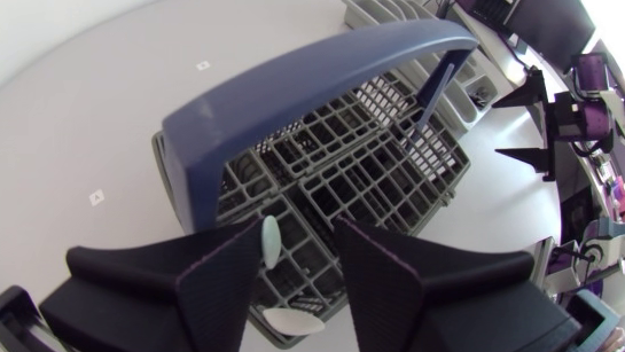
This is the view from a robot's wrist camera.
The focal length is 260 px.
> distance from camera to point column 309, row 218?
Close to 15.3 centimetres.
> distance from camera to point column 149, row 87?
Close to 29.2 centimetres.
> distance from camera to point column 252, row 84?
Close to 6.3 centimetres.
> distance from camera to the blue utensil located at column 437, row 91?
Close to 19.8 centimetres.
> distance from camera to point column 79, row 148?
Close to 22.6 centimetres.
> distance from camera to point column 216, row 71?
Close to 33.3 centimetres.
